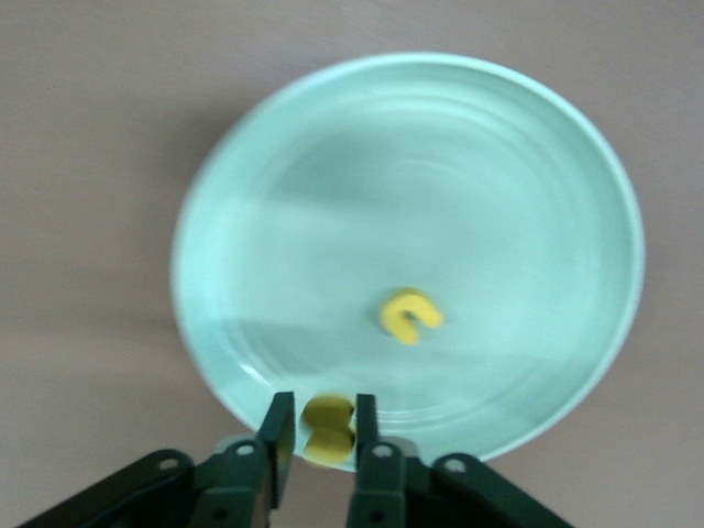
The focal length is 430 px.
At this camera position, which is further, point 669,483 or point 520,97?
point 669,483

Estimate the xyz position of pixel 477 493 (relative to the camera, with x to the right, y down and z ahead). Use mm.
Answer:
(29, 53, 98)

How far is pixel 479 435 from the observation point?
0.222 m

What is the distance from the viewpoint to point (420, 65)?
0.498ft

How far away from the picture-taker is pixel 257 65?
17.3 cm

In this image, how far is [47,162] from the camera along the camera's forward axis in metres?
0.188

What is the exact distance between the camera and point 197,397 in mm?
236

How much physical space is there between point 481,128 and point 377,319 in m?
0.100

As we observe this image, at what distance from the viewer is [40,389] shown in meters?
0.234

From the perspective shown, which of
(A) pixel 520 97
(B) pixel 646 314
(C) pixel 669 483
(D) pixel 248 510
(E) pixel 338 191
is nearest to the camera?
(D) pixel 248 510

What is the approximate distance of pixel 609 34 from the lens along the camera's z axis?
0.552 ft

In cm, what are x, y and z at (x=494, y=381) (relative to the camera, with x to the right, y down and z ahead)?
(7.2, 6.0, 22.0)

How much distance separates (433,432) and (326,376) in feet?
0.214

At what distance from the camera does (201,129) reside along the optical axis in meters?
0.182

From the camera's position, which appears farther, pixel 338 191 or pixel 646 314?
pixel 646 314

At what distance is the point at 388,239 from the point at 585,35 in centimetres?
11.4

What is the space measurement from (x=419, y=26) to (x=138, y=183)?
0.454 ft

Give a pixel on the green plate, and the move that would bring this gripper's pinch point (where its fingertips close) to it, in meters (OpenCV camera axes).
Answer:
(440, 187), offset (0.048, -0.094, 0.022)
